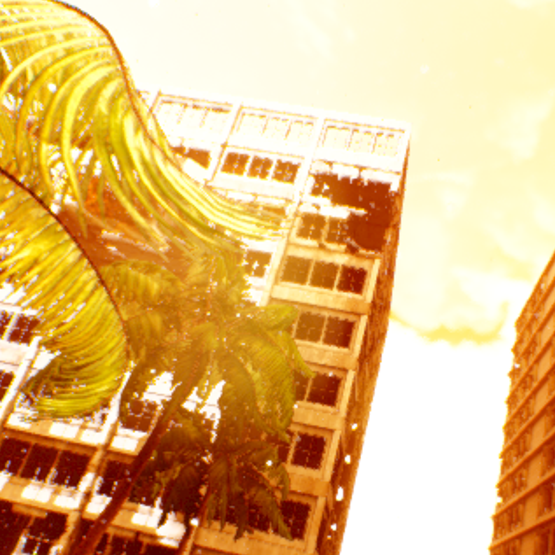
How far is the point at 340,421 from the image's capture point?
24.1m

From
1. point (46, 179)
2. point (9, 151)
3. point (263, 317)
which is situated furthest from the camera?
point (263, 317)

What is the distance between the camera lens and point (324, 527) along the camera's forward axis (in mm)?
25969

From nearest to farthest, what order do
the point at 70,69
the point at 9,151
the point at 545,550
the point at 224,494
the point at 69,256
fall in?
the point at 70,69
the point at 69,256
the point at 9,151
the point at 224,494
the point at 545,550

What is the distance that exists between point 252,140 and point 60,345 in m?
29.8

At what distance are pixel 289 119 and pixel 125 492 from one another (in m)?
25.9

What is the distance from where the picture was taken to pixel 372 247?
125 ft

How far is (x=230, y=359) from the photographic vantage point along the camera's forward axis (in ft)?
46.4

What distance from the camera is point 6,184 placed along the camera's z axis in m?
5.08

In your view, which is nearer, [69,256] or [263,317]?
[69,256]

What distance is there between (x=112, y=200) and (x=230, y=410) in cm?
2498

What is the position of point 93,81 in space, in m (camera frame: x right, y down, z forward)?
(-0.90, -0.94, 3.19)

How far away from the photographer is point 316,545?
2308cm

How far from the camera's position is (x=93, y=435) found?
25261 mm

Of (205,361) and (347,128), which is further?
(347,128)

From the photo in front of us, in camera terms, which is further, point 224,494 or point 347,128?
point 347,128

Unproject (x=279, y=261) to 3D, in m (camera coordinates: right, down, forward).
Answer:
(0.23, -0.57, 29.08)

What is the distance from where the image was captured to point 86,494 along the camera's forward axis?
23.7 m

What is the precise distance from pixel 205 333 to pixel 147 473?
178 inches

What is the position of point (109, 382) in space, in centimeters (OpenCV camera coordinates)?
(-141, 93, 487)

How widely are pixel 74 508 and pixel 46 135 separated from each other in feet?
79.2

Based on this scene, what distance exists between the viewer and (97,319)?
4.95m

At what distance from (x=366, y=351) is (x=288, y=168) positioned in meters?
10.9
